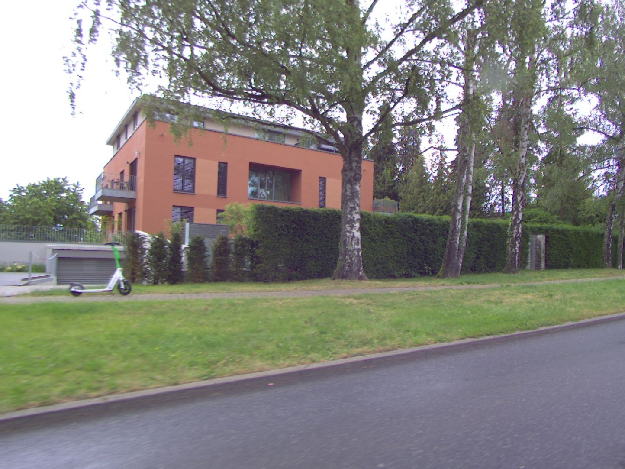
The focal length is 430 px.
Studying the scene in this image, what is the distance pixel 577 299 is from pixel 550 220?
1880cm

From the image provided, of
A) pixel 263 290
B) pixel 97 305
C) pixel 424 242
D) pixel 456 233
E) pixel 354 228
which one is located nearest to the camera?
pixel 97 305

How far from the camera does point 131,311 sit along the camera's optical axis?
7.04 m

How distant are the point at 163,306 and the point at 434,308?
4.87 m

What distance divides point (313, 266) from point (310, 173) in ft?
54.4

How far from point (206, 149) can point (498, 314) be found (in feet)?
75.2

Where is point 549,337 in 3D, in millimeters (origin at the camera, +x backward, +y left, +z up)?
(-7076, -3866, -1613)

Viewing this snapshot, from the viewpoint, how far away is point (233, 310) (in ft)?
23.8

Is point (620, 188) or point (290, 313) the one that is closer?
point (290, 313)

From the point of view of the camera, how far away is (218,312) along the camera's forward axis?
7.10 metres

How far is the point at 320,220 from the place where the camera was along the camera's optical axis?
53.0ft

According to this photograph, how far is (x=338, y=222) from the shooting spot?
46.5ft

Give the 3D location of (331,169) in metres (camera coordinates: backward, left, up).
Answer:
(-32.77, -1.45, 4.81)

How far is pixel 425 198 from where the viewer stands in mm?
39212

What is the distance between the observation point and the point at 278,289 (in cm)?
1043

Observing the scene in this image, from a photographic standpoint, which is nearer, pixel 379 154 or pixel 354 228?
pixel 354 228

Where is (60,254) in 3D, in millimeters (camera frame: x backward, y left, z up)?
(-21283, 12799, -963)

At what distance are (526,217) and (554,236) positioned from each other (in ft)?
10.8

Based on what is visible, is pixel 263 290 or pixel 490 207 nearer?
pixel 263 290

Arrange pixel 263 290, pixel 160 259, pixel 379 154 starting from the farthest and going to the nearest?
pixel 379 154 > pixel 160 259 > pixel 263 290

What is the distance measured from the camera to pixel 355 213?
14352 mm

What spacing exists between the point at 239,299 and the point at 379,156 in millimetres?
43312

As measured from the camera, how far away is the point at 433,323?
6.93m
